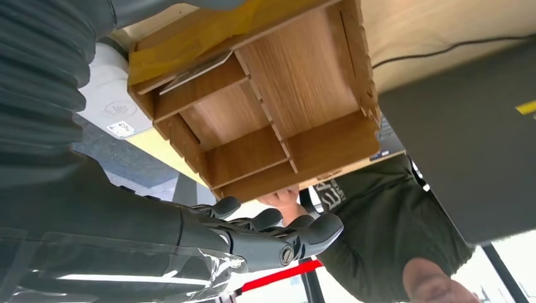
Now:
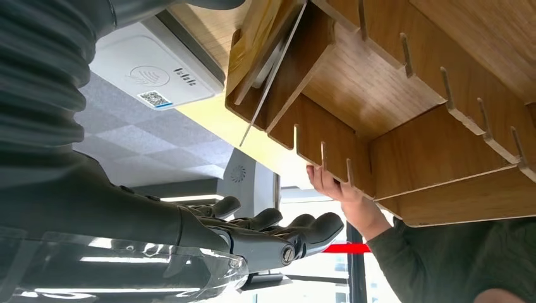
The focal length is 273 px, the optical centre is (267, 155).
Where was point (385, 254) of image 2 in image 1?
[329, 257]
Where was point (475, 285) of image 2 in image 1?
[400, 260]
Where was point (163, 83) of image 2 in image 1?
[131, 113]
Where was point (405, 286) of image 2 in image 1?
[351, 280]
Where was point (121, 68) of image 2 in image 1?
[99, 105]
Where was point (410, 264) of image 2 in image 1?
[350, 259]
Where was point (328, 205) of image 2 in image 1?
hidden
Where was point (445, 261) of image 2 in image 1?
[375, 248]
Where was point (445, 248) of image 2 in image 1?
[372, 237]
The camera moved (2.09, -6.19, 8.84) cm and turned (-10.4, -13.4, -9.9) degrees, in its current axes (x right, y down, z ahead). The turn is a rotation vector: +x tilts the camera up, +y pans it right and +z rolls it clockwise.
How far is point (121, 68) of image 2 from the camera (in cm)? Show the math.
Match in image 1: (99, 105)
Lens distortion: small
Corrected for the turn = (99, 105) rotated by (10.4, 13.4, 9.9) degrees = (185, 38)
Disparity in x = 185 − 121 = 64 px
Pixels from centre = 185 − 267 = -82 px
Depth = (focal length × move right − pixels from centre × move ahead) / disparity = (273 × 2.09 − (-82) × 8.84) / 64 = (570.57 − (-724.88)) / 64 = 1295.45 / 64 = 20.2 cm
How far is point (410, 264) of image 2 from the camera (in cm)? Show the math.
Match in image 1: (350, 259)
Lens distortion: small
Corrected for the turn = (350, 259) rotated by (10.4, 13.4, 9.9) degrees = (402, 231)
Disparity in y = 231 − 264 = -33 px
Pixels from centre = 231 − 155 = 76 px
Depth = (focal length × move down − pixels from centre × move ahead) / disparity = (273 × (-6.19) − 76 × 8.84) / (-33) = (-1689.87 − 671.84) / (-33) = -2361.71 / (-33) = 71.6 cm
